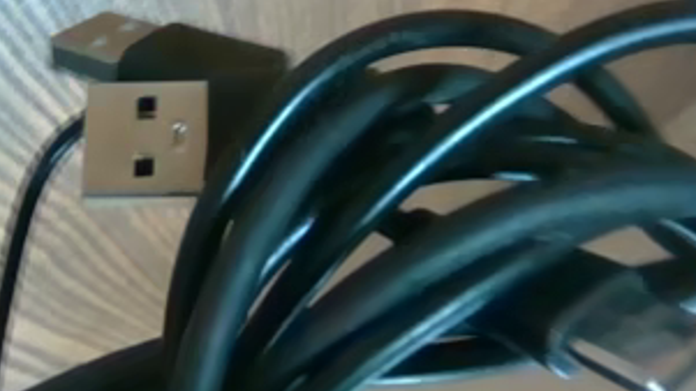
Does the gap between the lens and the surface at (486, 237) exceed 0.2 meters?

No

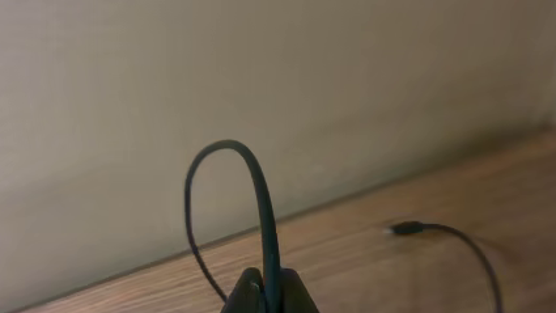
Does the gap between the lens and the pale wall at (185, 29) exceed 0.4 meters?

No

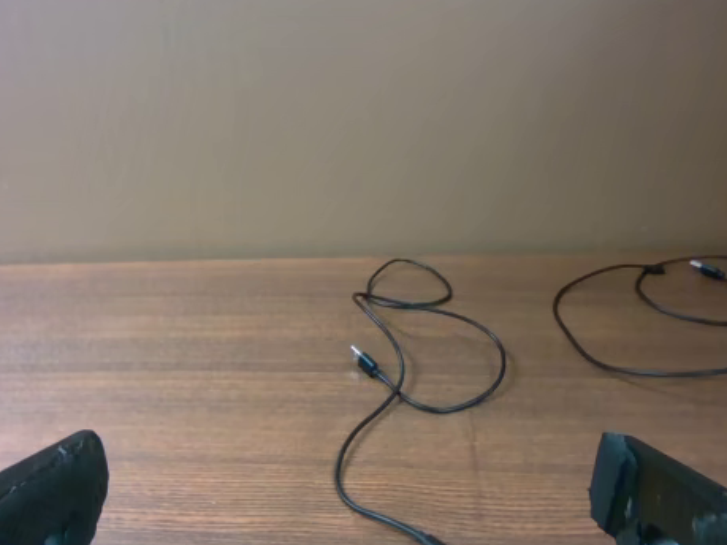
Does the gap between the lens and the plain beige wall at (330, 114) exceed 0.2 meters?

Yes

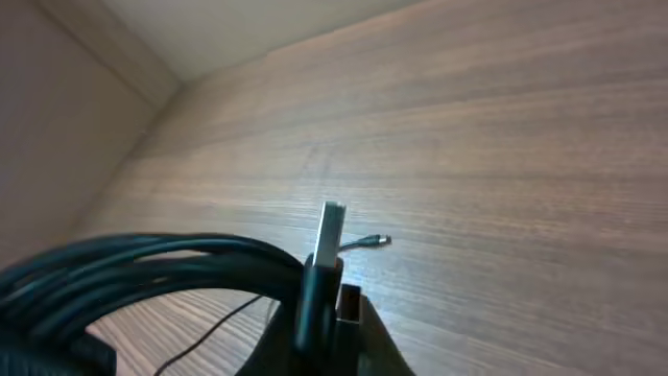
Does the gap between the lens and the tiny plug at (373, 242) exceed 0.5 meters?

No

